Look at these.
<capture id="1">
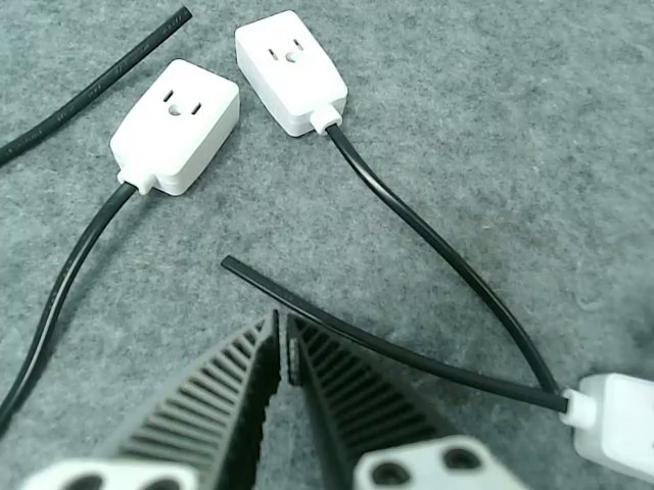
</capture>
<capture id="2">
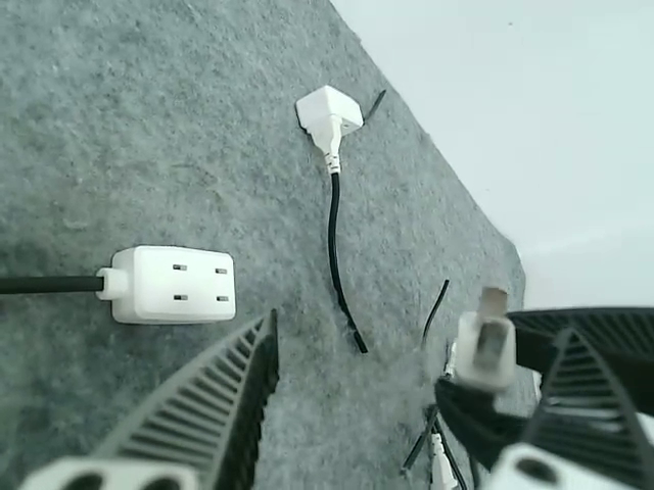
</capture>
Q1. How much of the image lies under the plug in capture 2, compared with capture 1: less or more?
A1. less

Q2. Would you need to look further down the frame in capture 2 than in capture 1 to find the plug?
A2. yes

